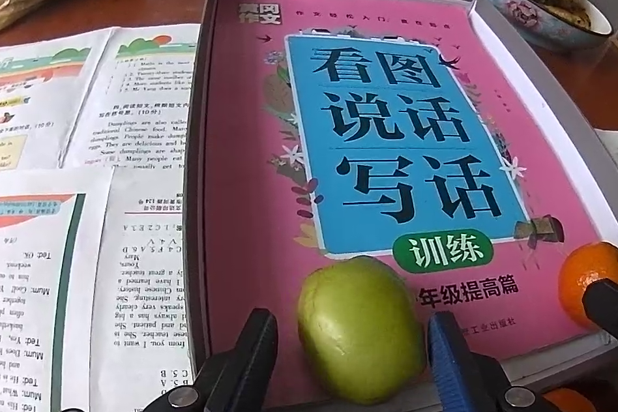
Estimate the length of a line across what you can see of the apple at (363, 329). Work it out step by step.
Actual size: about 3.5 cm
Edges: (306, 352), (415, 309)
Size in the image = sqrt((415 - 306)^2 + (352 - 309)^2) = 117 px
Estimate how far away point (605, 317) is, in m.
0.135
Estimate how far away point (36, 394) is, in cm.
10.9
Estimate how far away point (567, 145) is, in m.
0.237
